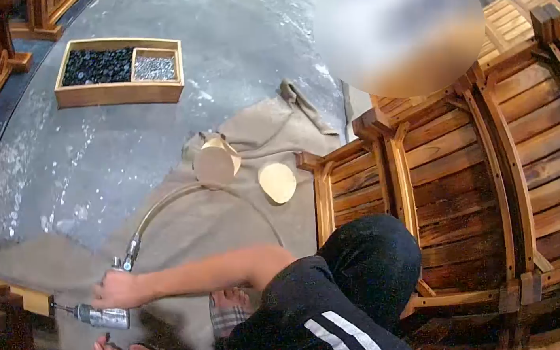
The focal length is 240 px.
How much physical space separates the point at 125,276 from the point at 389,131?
70.0 cm

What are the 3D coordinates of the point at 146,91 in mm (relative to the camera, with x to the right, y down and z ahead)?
(-351, -230, 554)

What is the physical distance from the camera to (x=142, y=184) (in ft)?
1.71

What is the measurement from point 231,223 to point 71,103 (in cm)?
55.4

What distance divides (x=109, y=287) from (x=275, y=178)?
1.721 ft

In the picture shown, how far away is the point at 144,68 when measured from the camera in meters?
0.57

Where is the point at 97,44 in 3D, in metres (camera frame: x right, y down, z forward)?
(-0.522, -0.399, 0.487)

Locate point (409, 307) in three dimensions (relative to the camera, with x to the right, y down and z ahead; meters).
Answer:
(0.300, 0.289, 0.430)

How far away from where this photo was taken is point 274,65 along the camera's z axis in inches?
38.35

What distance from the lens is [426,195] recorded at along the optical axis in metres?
0.53

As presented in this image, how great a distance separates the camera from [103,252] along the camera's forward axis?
1.358 feet

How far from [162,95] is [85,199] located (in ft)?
1.12

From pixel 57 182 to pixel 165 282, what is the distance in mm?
367

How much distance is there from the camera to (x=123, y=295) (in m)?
0.35

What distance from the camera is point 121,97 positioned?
52.2cm

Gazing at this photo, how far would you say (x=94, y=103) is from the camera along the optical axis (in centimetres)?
48.6

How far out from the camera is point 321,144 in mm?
941

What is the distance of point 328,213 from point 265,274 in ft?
1.66
